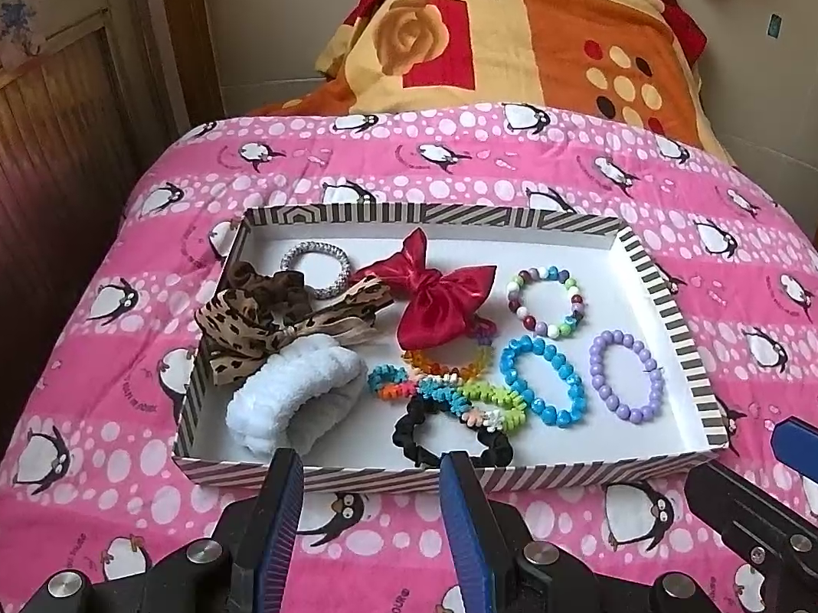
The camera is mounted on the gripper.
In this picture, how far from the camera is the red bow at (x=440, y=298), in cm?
Roughly 30.9 cm from the viewpoint.

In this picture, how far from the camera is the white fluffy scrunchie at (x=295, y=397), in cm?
Roughly 24.5 cm from the viewpoint.

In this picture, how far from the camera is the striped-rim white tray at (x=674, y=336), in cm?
Roughly 29.3 cm from the viewpoint.

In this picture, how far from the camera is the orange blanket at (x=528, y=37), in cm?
Roughly 48.1 cm from the viewpoint.

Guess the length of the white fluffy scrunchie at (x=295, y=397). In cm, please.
close to 8.1 cm

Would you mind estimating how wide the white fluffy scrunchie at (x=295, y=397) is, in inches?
Probably around 2.1 in.

